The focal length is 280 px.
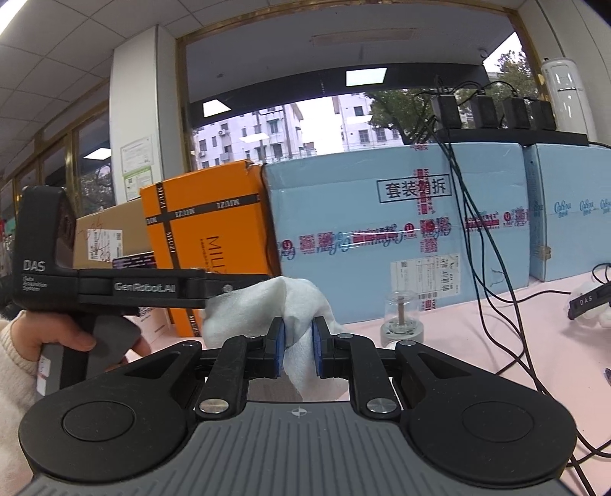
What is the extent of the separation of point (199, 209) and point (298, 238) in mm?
173

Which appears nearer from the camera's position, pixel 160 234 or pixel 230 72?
pixel 160 234

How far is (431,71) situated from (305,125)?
2045mm

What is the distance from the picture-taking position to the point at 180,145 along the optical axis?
2124 millimetres

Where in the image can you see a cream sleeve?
(18, 388)

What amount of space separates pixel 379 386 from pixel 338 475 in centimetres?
3.0

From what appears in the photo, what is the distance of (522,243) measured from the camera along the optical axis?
426 mm

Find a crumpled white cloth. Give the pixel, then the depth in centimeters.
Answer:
[275,301], 13.1 centimeters

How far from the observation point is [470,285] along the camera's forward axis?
0.45 meters

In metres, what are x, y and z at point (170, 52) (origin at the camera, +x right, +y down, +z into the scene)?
(-1.119, -1.808, 1.877)

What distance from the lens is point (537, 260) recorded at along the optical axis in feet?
1.44

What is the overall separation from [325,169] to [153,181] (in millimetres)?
1837

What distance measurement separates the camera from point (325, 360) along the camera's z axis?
91 mm

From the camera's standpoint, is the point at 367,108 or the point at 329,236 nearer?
the point at 329,236

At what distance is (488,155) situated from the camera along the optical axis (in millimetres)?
407

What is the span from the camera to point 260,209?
18.11 inches

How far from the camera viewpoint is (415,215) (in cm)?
44.7

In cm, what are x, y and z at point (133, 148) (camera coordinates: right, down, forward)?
(-125.5, -81.7, 182.8)
